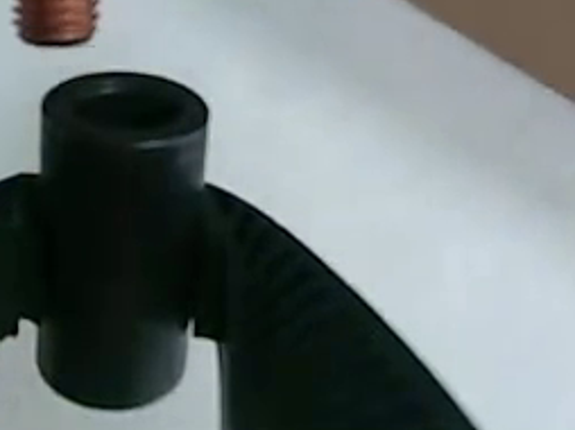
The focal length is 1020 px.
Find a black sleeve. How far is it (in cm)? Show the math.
Position in the image: (121, 236)
Endpoints: (108, 408), (133, 74)
Apparent size = √((133 − 108)² + (408 − 74)²) = 335 px
Actual size ≈ 4.5 cm
Distance = focal length × actual size / apparent size = 1020 × 4.5 / 335 = 13.7 cm
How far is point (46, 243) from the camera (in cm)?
13.4
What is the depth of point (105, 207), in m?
0.126
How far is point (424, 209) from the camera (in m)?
0.267
